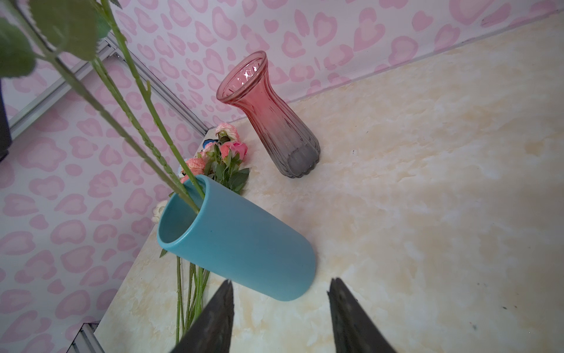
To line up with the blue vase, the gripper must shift left.
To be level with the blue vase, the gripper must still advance 0.090 meters.
